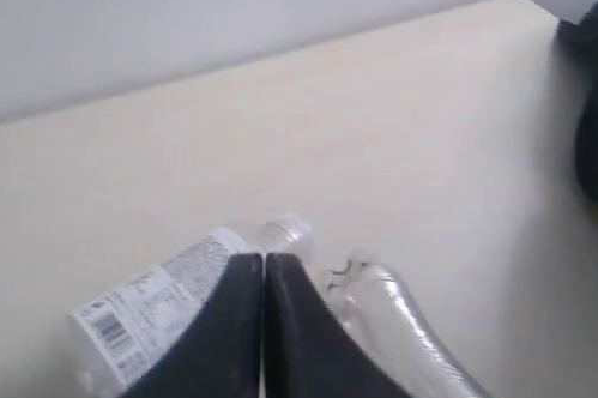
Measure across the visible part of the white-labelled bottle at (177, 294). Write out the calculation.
True span ≈ 17.2 cm
Edge pixels: (73, 370), (290, 214)
Span in pixels = √((290 - 73)² + (370 - 214)²) = 267 px
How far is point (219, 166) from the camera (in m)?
0.507
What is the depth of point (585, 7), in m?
0.998
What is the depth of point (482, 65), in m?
0.694
